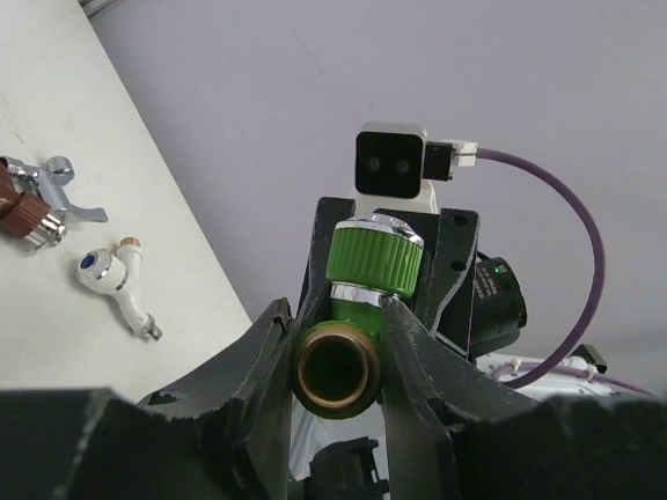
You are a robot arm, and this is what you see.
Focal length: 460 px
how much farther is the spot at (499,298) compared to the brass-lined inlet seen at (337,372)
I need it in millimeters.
183
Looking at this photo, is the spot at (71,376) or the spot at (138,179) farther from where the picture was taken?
spot at (138,179)
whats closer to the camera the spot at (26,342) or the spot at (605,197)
spot at (26,342)
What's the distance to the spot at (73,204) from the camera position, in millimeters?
476
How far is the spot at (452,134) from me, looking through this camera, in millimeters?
720
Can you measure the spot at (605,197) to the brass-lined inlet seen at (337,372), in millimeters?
728
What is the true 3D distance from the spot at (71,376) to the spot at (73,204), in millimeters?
193
